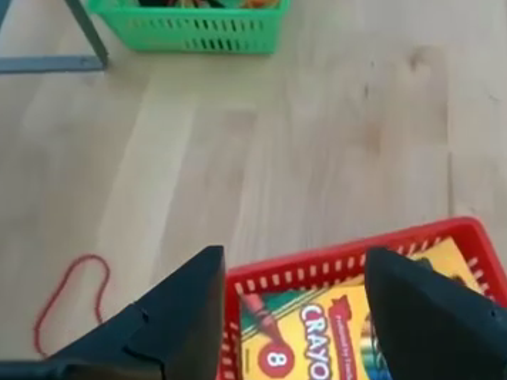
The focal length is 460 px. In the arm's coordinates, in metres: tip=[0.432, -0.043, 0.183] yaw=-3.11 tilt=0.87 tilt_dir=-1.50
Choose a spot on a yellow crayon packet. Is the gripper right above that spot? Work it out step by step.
Yellow crayon packet: at (329, 356)
Spot straight below the gripper: (291, 356)
Error right in the picture ≈ 0.019 m
Error up in the picture ≈ -0.001 m
Picture right, in the arm's axes = (cos(yaw), sin(yaw)) = (cos(-3.11), sin(-3.11)) = (-1.000, -0.032)
Picture up, in the arm's axes = (-sin(yaw), cos(yaw)) = (0.032, -1.000)
Move = error right * picture right + error up * picture up = 0.019 * (-1.000, -0.032) + (-0.001) * (0.032, -1.000) = (-0.019, 0.000) m
New position = tip + move = (0.432, -0.043) + (-0.019, 0.000) = (0.413, -0.043) m
Distance to move = sqrt((-0.019)^2 + 0.000^2) = 0.019 m
Lined up (within 0.02 m)? 0.019 < 0.02, so yes
